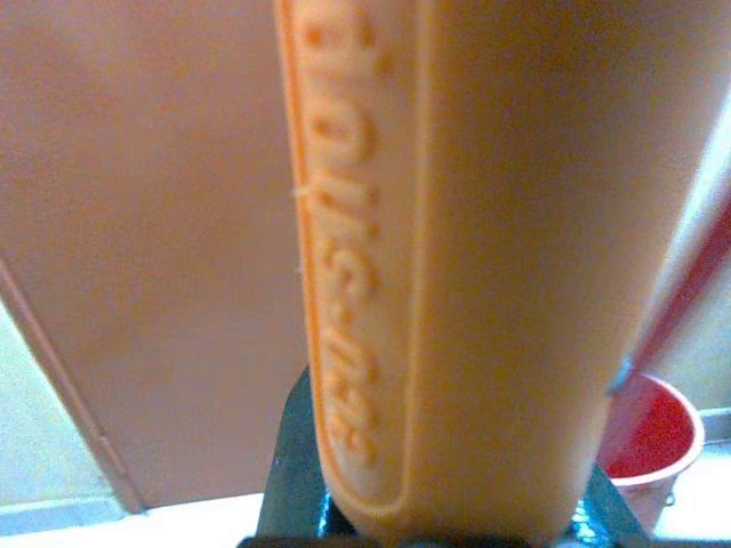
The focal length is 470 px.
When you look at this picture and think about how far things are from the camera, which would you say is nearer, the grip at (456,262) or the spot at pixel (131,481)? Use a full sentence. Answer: Between the grip at (456,262) and the spot at pixel (131,481), the lens is nearest to the grip at (456,262).
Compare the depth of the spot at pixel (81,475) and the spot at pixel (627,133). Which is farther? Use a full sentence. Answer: In terms of distance to the camera, between the spot at pixel (81,475) and the spot at pixel (627,133) the larger belongs to the spot at pixel (81,475).
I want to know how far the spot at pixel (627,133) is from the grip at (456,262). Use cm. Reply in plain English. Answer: Straight-line distance, the spot at pixel (627,133) to the grip at (456,262): 2.0cm.
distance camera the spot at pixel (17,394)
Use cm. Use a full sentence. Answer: The range from the camera to the spot at pixel (17,394) is 87.4cm.
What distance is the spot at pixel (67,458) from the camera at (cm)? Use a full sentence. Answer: The camera is separated from the spot at pixel (67,458) by 96.3cm.
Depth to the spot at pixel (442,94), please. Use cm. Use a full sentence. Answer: The spot at pixel (442,94) is at a depth of 4.2cm.
